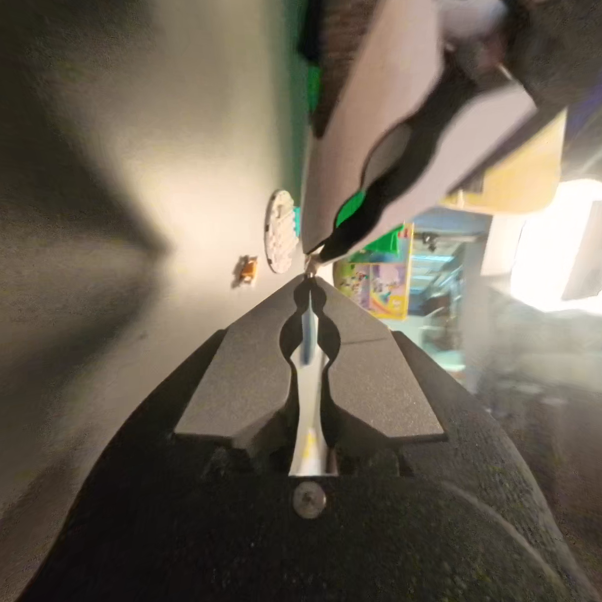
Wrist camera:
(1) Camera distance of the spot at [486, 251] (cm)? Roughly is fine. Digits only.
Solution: 72
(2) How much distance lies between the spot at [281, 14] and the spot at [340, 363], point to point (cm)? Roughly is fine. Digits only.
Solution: 23
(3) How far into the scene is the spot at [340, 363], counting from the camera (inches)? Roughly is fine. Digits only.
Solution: 3
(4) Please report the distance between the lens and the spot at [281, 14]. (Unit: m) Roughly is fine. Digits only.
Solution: 0.19
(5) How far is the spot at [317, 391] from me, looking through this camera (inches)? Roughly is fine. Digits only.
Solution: 19
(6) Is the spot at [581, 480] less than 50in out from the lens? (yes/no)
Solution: No
